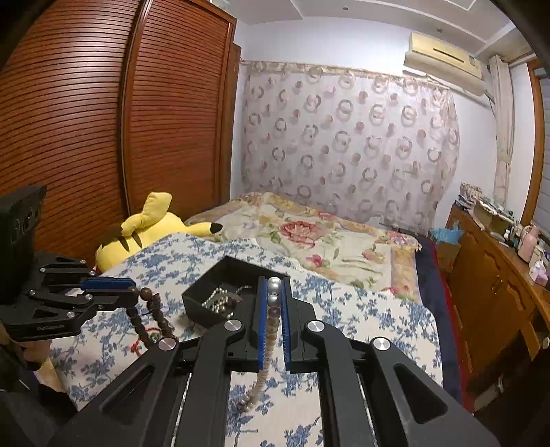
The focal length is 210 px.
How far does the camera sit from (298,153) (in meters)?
2.067

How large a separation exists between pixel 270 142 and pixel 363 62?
1337mm

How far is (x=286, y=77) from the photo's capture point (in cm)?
176.5

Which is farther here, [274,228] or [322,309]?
[274,228]

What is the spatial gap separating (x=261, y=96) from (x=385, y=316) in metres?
2.313

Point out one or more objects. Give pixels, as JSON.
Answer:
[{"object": "bracelet", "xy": [151, 319]}, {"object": "red cord", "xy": [137, 344]}, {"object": "pearl necklace", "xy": [271, 323]}, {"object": "wooden cabinet", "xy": [495, 285]}, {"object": "wooden wardrobe", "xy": [102, 120]}]

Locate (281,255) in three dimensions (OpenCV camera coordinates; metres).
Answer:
(0.032, 0.109, 0.984)

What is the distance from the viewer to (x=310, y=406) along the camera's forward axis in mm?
194

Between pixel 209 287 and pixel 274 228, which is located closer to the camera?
pixel 209 287

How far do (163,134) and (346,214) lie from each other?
182.7 cm

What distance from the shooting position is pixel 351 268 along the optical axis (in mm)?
945

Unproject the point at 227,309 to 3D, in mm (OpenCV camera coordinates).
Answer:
(-78, 130, 333)

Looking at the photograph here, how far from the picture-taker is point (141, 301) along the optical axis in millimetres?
318

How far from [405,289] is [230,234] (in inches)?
35.16

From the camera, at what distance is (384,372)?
4.9 cm

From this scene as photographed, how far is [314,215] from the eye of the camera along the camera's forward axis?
146.3 centimetres

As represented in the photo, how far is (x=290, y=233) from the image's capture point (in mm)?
1204

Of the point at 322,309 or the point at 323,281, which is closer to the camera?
the point at 322,309
